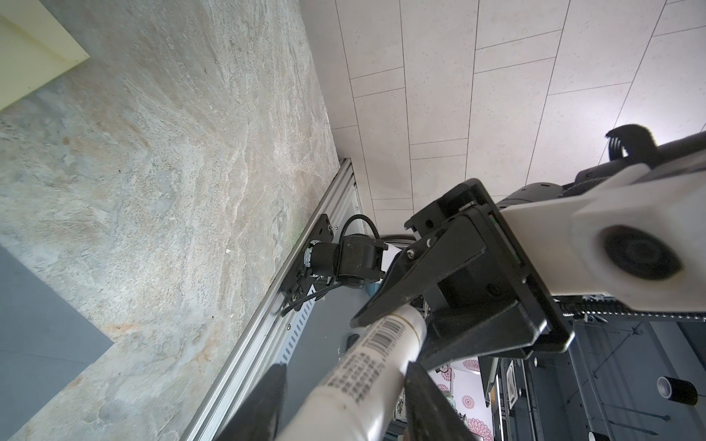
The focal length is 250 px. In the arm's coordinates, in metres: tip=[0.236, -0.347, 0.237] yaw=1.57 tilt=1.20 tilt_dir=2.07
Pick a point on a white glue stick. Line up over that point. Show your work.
White glue stick: at (346, 409)
Spot straight below the gripper: (338, 377)
Offset right in the image ≈ -0.016 m (as if seen from straight overhead; perspective puts the point's pixel right of the landing spot)
Offset up in the image ≈ 0.001 m
Image right, in the arm's axes = (cos(yaw), sin(yaw)) = (cos(1.57), sin(1.57)) = (0.001, 1.000)
Image up, in the arm's axes = (-sin(yaw), cos(yaw)) = (-1.000, 0.001)
Move = offset right × image right + offset up × image up = -0.016 × (0.001, 1.000) + 0.001 × (-1.000, 0.001) = (-0.001, -0.016) m
Goal = tip + move = (0.236, -0.347) + (-0.001, -0.016) = (0.235, -0.363) m
Distance to move = √((-0.001)² + (-0.016)²) = 0.016 m
Lined up before moving (within 0.02 m)? 0.016 < 0.02, so yes
